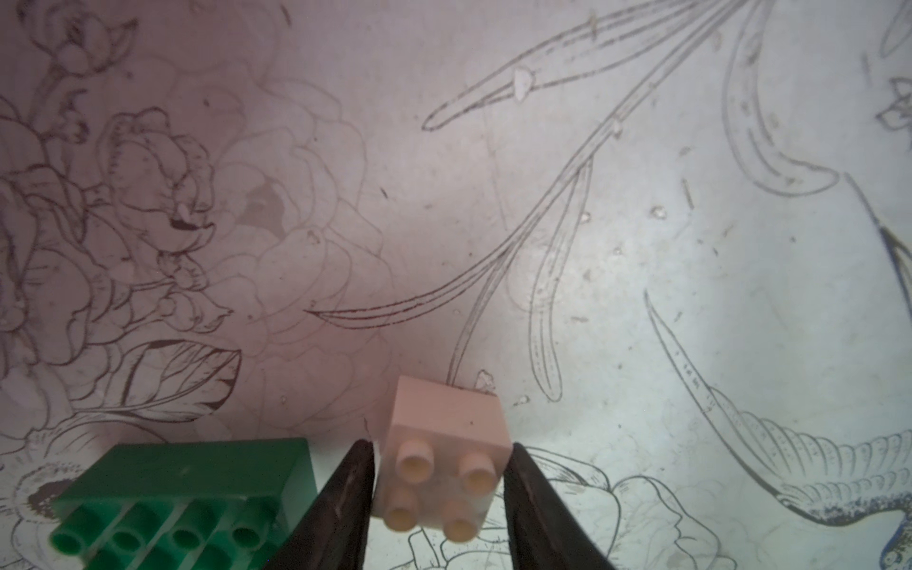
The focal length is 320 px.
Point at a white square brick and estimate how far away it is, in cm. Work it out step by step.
Pixel: (444, 443)
Edges: (380, 448), (501, 475)
Span in the image = sqrt((501 - 380)**2 + (475 - 448)**2) = 124 px
Actual span ~ 3.1 cm
Distance from the camera = focal length * actual span / span in the image = 320 * 3.1 / 124 = 8.0 cm
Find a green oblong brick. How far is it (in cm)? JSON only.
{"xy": [187, 489], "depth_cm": 8.9}
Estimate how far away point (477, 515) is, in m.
0.086
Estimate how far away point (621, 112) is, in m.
0.076
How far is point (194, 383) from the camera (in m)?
0.099
